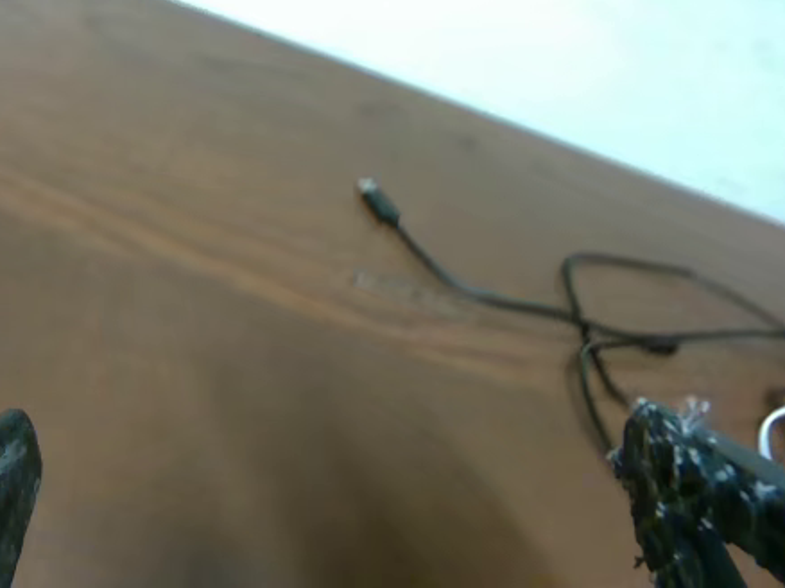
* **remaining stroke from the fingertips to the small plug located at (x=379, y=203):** 29.9 centimeters
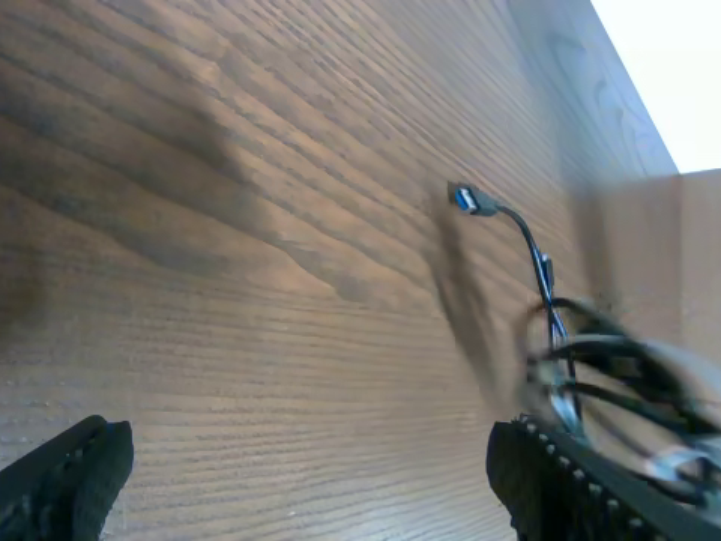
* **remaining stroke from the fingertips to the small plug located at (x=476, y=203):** 21.3 centimeters
